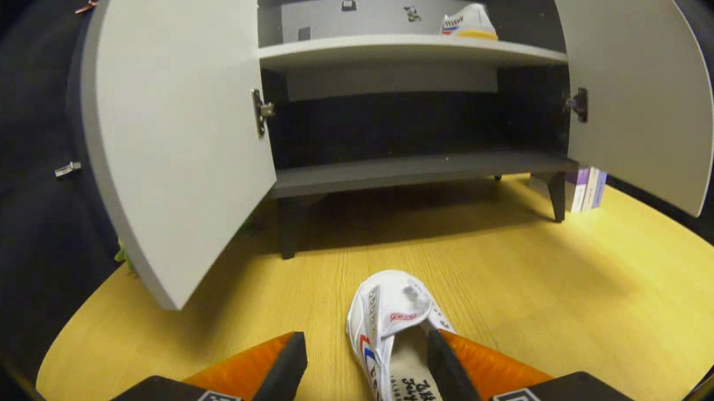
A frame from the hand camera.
How much distance separates the camera from the spot at (427, 134)? Reply in plain English.
Its depth is about 0.58m.
How much distance separates the camera from the spot at (345, 318)? Reply in plain English.
Its depth is about 0.28m.
How much distance separates the camera from the spot at (381, 326)? Reply in plain English.
Its depth is about 0.21m.
How much distance separates the camera from the spot at (507, 160)? Reply in plain English.
Its depth is about 0.37m.
How much distance separates the camera from the spot at (201, 267)? Reply in plain English.
Its depth is about 0.16m.
How much distance separates the camera from the spot at (470, 291)? Reply in plain English.
Its depth is about 0.30m.
Range to the spot at (389, 27)? Reply in plain English.
Roughly 0.51m from the viewpoint.
